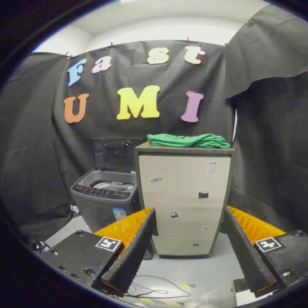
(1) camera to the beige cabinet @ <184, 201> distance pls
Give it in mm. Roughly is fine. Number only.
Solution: 531
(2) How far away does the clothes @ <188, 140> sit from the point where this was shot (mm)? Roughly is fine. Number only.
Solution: 543
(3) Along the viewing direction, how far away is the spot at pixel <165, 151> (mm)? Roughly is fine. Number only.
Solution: 481
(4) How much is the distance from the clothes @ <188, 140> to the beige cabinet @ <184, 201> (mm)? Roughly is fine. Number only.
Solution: 290
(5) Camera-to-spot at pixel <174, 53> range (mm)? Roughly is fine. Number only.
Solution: 912
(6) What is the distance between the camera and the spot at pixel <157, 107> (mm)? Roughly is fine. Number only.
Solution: 1067
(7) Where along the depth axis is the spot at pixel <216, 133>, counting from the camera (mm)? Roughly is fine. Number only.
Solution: 1006
